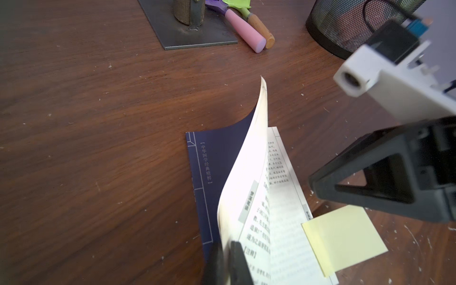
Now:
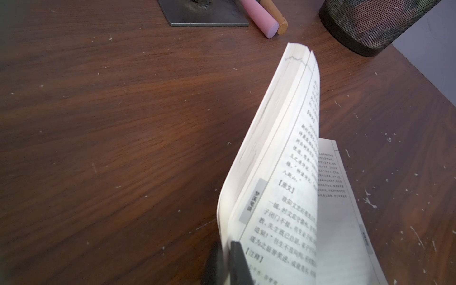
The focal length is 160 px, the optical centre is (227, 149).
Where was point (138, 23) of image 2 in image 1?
[135, 50]
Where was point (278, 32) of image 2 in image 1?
[266, 47]
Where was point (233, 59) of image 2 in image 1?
[224, 75]
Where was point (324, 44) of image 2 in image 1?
[312, 54]
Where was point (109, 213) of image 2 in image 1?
[112, 228]
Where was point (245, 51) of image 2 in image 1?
[235, 66]
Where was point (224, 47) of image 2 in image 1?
[215, 64]
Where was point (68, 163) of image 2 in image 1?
[74, 183]
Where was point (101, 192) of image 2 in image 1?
[104, 208]
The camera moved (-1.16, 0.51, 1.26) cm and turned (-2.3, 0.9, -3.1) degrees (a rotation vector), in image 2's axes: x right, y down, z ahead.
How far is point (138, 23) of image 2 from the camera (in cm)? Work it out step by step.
In image 1: (135, 50)
Lens distortion: small, but non-square pixels can throw off triangulation
Depth ≈ 21.5 cm
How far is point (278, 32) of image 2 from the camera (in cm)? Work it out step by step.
In image 1: (266, 47)
Lens distortion: small, but non-square pixels can throw off triangulation
Depth ≈ 29.0 cm
